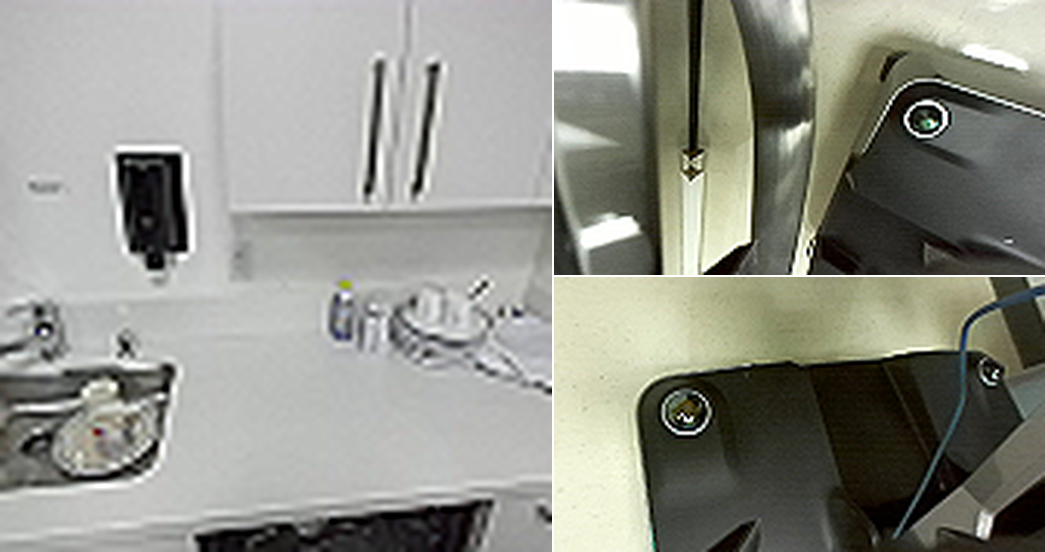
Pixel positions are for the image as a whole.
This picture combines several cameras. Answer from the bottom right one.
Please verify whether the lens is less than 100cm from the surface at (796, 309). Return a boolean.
true
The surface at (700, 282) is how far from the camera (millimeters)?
approximately 683mm
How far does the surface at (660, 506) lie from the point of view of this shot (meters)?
approximately 0.300m
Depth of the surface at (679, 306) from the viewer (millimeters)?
approximately 654mm
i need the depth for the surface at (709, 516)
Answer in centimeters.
approximately 31.1cm
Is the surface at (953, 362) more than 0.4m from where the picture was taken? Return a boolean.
true
